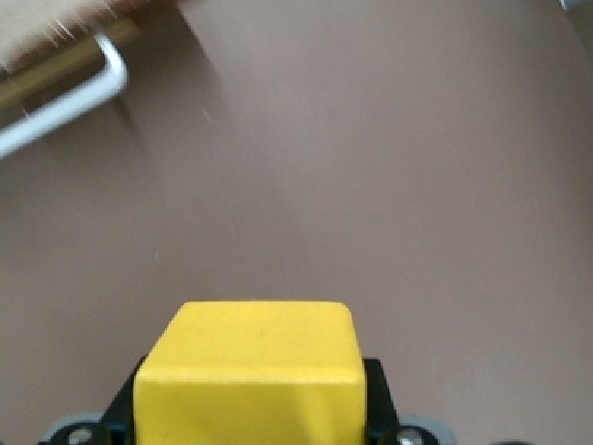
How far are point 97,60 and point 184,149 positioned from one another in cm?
13.1

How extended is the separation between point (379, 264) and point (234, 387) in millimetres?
450

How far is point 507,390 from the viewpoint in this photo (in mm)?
590

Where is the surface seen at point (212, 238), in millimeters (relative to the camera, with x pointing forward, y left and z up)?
(552, 81, -15)

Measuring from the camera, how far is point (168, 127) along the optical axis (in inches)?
21.20

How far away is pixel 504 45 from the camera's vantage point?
0.56m

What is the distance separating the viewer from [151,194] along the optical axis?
0.54 m

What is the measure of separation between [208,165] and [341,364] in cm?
43.3

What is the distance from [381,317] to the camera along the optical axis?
0.57 m

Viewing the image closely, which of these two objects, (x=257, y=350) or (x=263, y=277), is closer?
(x=257, y=350)

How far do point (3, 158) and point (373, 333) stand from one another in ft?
1.29

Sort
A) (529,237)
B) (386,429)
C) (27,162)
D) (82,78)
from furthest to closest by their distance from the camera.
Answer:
(529,237) → (27,162) → (82,78) → (386,429)

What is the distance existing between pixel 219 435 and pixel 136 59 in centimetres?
47.0

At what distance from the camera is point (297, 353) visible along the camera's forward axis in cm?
13.7

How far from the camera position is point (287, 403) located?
0.420ft

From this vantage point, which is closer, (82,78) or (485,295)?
(82,78)

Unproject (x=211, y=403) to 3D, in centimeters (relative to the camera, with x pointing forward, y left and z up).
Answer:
(12.8, 1.9, -4.0)

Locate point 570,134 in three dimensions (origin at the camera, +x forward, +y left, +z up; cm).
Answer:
(57.0, -28.1, 9.0)

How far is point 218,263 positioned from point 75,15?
0.913 feet

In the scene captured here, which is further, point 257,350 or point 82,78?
point 82,78

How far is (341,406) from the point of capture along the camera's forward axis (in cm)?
12.8

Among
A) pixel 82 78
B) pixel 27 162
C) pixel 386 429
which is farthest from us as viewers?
pixel 27 162

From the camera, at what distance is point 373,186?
0.56 metres
